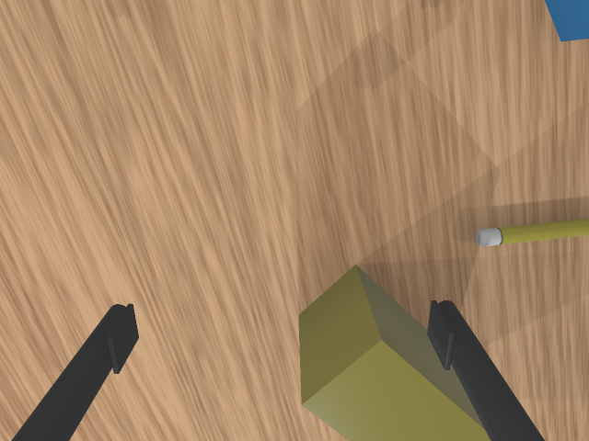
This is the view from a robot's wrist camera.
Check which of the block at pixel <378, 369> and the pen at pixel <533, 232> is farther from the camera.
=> the pen
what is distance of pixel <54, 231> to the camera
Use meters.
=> 0.188 meters
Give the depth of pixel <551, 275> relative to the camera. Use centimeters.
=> 19.8 centimeters
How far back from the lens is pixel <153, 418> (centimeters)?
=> 22.6 centimeters
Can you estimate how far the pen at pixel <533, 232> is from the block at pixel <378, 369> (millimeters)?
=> 98 millimeters
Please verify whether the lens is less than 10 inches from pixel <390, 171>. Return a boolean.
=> true
